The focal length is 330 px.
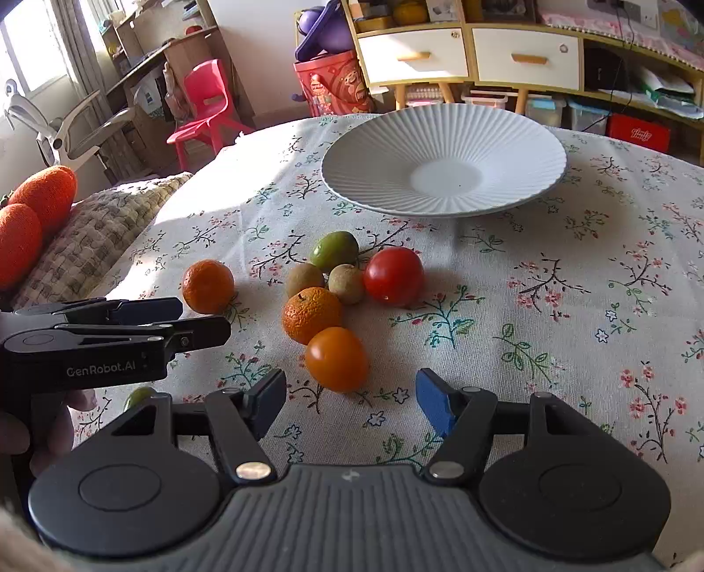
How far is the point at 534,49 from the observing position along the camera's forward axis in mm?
677

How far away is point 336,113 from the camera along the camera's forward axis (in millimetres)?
1138

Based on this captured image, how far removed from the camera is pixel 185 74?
3.890ft

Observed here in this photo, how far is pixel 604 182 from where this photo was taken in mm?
234

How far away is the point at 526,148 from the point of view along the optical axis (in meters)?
0.238

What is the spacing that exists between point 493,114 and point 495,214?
0.134m

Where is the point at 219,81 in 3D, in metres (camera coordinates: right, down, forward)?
(-0.559, -0.936, 1.099)

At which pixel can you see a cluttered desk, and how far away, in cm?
(154,57), 107.9 cm

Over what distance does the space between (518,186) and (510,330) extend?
11.2 centimetres

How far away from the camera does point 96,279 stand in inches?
13.33

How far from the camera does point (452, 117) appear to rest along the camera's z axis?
0.297 metres

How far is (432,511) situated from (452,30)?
1174 millimetres

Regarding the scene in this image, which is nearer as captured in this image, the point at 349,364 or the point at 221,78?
the point at 349,364

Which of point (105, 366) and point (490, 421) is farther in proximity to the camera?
point (105, 366)

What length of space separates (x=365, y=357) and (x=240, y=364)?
0.088 metres

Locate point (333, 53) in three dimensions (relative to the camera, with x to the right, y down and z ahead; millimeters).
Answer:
(-60, -939, 998)

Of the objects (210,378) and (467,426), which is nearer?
(467,426)

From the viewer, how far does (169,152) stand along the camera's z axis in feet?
5.484
